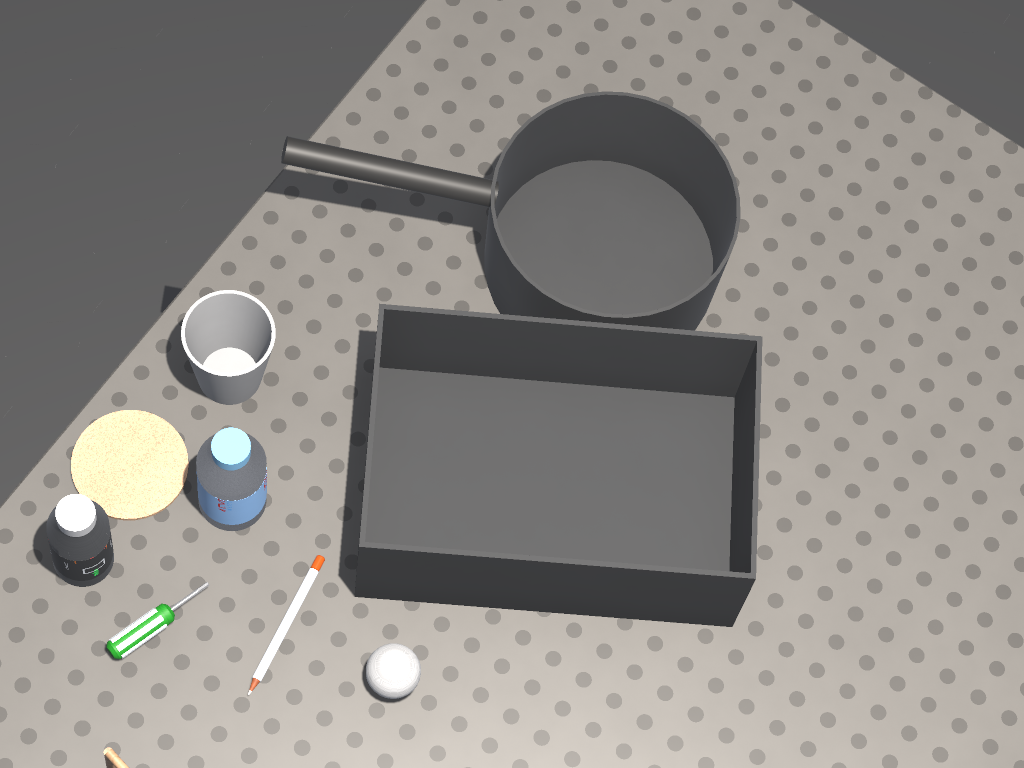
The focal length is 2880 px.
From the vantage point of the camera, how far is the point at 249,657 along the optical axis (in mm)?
2244

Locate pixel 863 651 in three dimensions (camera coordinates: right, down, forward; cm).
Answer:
(27.9, 21.2, 228.6)

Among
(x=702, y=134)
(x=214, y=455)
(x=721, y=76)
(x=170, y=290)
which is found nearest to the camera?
(x=214, y=455)

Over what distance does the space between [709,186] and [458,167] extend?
21.5 cm

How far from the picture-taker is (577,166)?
2.43 metres

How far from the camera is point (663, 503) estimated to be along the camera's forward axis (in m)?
2.32

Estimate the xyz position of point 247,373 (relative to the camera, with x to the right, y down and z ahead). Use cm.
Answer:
(-20.6, -0.8, 224.4)

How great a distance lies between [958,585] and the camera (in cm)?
231.3

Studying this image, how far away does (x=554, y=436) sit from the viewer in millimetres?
2332

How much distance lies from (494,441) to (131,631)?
0.33 meters

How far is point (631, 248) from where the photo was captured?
240.0cm

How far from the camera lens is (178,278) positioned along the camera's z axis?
327.7 centimetres

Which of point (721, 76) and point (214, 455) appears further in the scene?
point (721, 76)

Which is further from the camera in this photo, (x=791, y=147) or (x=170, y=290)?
(x=170, y=290)

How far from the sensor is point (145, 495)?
228.4cm

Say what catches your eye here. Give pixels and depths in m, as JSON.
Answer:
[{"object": "pen", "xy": [286, 622], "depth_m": 2.249}, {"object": "bottle", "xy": [231, 480], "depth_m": 2.199}]

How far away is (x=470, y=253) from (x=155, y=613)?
0.41m

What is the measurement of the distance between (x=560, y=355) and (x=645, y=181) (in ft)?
0.68
